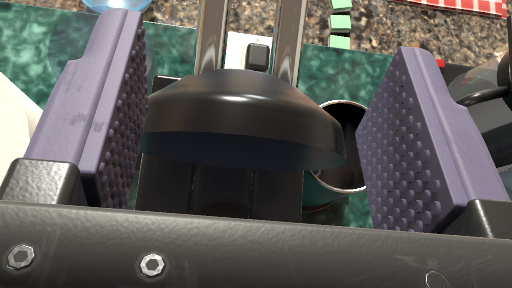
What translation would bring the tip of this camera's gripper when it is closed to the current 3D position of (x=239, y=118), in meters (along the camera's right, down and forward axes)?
(-0.009, 0.009, 0.033)

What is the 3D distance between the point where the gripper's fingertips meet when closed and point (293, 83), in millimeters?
74

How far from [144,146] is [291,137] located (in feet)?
0.29

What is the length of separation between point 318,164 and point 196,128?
87mm

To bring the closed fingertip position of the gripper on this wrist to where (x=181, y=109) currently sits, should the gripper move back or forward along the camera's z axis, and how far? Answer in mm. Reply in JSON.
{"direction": "forward", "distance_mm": 39}

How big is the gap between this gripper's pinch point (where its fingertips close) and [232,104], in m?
0.04

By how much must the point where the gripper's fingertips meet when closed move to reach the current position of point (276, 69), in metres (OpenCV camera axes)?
(0.007, -0.015, 0.071)

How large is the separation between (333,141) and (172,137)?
6.8 cm

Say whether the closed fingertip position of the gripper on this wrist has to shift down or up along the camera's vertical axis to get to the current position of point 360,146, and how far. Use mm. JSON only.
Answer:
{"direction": "down", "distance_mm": 20}

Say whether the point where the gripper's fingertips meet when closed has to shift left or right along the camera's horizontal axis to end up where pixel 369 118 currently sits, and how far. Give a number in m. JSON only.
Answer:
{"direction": "right", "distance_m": 0.033}

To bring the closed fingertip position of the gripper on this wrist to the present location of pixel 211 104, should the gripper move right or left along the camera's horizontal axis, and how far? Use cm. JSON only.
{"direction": "left", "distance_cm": 1.9}

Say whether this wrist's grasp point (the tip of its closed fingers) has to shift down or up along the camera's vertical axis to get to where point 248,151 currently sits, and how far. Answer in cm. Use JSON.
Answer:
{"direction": "down", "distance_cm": 2.3}

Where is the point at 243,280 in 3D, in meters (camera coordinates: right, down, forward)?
(-0.002, 0.020, 0.063)

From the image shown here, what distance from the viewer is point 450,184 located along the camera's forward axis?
90mm

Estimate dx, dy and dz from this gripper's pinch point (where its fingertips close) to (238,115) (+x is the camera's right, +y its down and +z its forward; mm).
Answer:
(-9, 8, 34)

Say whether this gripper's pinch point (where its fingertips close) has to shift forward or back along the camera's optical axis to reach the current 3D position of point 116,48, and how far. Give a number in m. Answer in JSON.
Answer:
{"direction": "back", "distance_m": 0.030}

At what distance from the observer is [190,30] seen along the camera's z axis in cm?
58.0

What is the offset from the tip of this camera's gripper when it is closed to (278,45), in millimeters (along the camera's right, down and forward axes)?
(8, -26, 70)

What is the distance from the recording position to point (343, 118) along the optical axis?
0.45 m

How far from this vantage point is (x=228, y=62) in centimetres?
56.7
